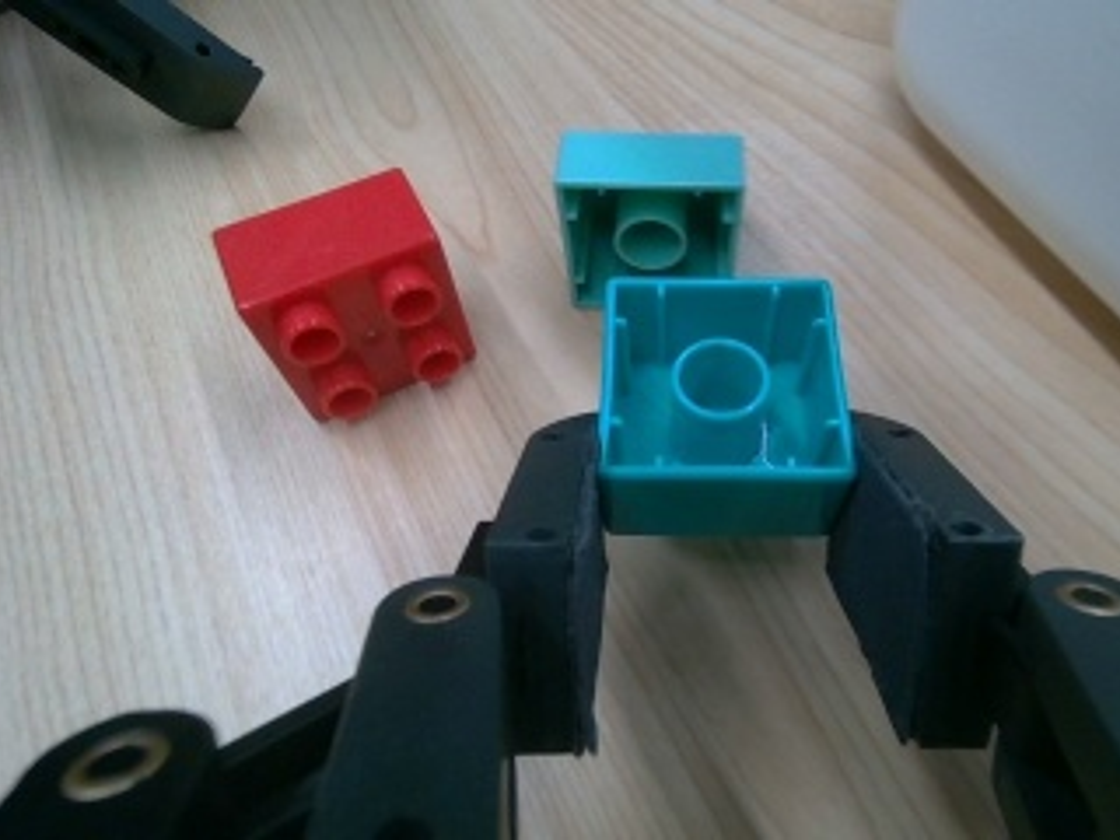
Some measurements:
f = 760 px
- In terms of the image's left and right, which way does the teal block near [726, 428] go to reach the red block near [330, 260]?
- left
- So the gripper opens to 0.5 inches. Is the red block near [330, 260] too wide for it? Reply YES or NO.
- YES
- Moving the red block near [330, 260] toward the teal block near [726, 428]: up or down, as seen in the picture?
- down
